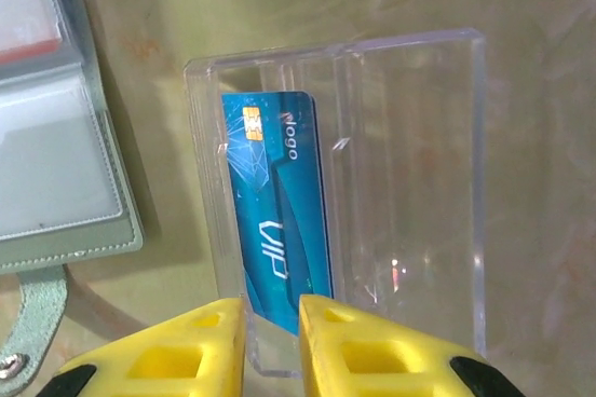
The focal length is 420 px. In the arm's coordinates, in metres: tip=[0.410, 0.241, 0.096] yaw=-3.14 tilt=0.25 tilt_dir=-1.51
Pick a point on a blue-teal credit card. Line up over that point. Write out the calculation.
Blue-teal credit card: pixel (278, 205)
Where the gripper would land: (272, 236)
Error right in the image ≈ 0.002 m
Error up in the image ≈ 0.011 m
Image right, in the arm's axes = (cos(yaw), sin(yaw)) = (cos(-3.14), sin(-3.14)) = (-1.000, -0.002)
Image up, in the arm's axes = (-sin(yaw), cos(yaw)) = (0.002, -1.000)
Move = error right × image right + error up × image up = 0.002 × (-1.000, -0.002) + 0.011 × (0.002, -1.000) = (-0.002, -0.011) m
Goal = tip + move = (0.410, 0.241) + (-0.002, -0.011) = (0.408, 0.230) m
Distance to move = √((-0.002)² + (-0.011)²) = 0.011 m
Lined up already (within 0.02 m)? 0.011 < 0.02, so yes
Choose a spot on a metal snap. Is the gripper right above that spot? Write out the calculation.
Metal snap: pixel (9, 366)
Where the gripper would land: (272, 236)
Error right in the image ≈ -0.098 m
Error up in the image ≈ -0.051 m
Image right, in the arm's axes = (cos(yaw), sin(yaw)) = (cos(-3.14), sin(-3.14)) = (-1.000, -0.002)
Image up, in the arm's axes = (-sin(yaw), cos(yaw)) = (0.002, -1.000)
Move = error right × image right + error up × image up = -0.098 × (-1.000, -0.002) + (-0.051) × (0.002, -1.000) = (0.098, 0.051) m
Goal = tip + move = (0.410, 0.241) + (0.098, 0.051) = (0.508, 0.292) m
Distance to move = √(0.098² + 0.051²) = 0.110 m
Lined up (within 0.02 m)? 0.110 ≥ 0.02, so no
